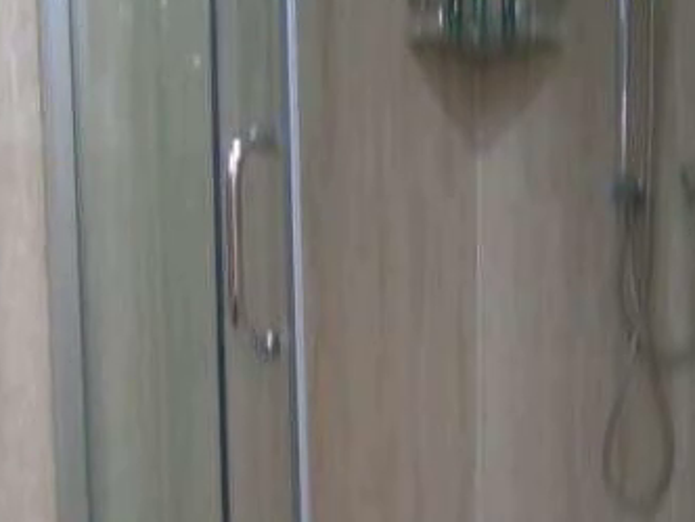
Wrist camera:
<question>The surface at (277, 214) vs the surface at (354, 149): is the first one nearer the camera?</question>
<answer>Yes</answer>
<question>Quick check: how far is the surface at (572, 487) from the surface at (354, 149)?</question>
<answer>About 2.1 ft</answer>
<question>What distance is there between the surface at (277, 214) and the surface at (413, 131)?</question>
<answer>About 2.6 ft</answer>
<question>What's the range from the camera to the surface at (520, 26)?</question>
<answer>About 4.4 ft</answer>
<question>What's the camera's distance to the surface at (430, 265)?</question>
<answer>About 4.6 ft</answer>
<question>Given the surface at (572, 487) and the surface at (160, 489), return the one closer to the camera.</question>
<answer>The surface at (160, 489)</answer>
<question>What is the depth value of the surface at (413, 131)?</question>
<answer>About 4.5 ft</answer>
